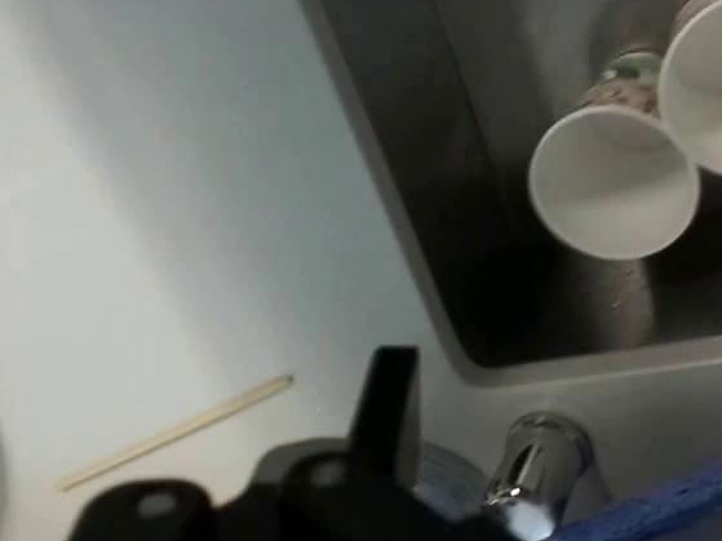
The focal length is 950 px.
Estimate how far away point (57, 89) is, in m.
0.474
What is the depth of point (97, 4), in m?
0.444
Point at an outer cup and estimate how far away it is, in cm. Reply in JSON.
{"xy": [615, 173], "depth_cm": 51.6}
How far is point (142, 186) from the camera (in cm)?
49.4
